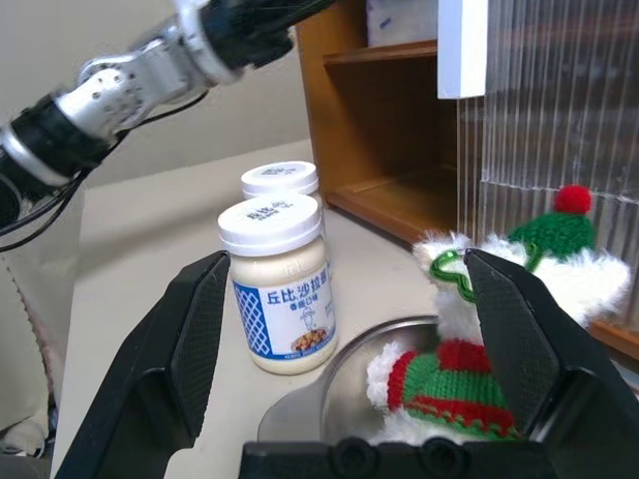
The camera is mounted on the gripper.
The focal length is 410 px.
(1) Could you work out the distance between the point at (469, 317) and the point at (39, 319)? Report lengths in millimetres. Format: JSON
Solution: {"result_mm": 1118}
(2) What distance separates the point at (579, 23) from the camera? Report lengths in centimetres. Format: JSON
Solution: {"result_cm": 19.3}
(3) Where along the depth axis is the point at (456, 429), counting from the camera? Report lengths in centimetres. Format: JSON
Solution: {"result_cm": 13.9}
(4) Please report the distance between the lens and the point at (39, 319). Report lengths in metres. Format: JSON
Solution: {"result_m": 0.977}
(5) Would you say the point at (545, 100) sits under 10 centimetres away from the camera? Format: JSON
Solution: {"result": false}
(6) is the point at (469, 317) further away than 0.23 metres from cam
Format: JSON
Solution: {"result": false}
